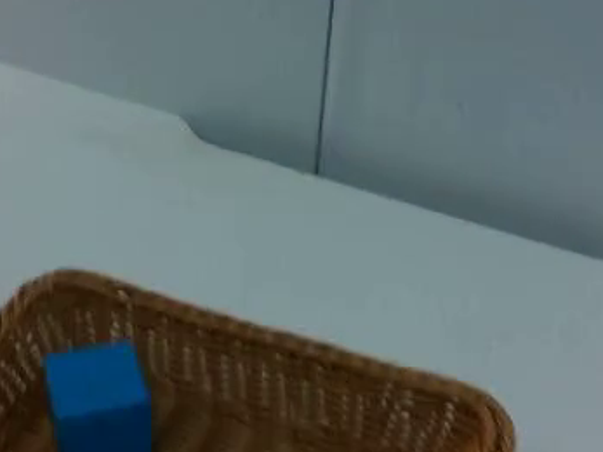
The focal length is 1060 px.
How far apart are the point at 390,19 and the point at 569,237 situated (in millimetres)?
215

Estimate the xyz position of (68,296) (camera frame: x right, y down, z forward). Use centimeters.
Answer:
(-14.0, 4.2, 62.8)

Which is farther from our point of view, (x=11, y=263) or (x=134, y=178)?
(x=134, y=178)

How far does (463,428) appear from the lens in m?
0.570

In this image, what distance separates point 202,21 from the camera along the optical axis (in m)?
0.873

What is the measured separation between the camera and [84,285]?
0.626 m

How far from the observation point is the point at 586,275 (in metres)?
0.775

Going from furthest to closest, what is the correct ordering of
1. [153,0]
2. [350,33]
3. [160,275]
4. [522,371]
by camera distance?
[153,0], [350,33], [160,275], [522,371]

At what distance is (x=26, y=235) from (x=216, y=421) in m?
0.247

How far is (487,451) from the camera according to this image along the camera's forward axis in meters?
0.543

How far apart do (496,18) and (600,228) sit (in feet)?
0.589

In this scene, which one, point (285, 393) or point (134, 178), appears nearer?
point (285, 393)

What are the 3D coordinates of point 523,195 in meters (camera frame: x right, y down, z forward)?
(0.169, -0.023, 0.832)

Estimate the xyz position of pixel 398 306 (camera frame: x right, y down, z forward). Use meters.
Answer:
(0.066, 0.056, 0.732)

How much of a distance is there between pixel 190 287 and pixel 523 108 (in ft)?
0.905

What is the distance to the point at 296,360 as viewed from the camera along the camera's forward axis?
59.5cm

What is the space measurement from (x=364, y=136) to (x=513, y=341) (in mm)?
232

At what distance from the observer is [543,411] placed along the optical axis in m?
0.658

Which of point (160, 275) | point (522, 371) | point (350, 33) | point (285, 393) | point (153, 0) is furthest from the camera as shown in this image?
point (153, 0)

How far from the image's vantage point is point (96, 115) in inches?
36.41

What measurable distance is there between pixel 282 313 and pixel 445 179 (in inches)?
8.23

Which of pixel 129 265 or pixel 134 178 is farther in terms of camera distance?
pixel 134 178

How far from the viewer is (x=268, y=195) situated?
2.739 feet
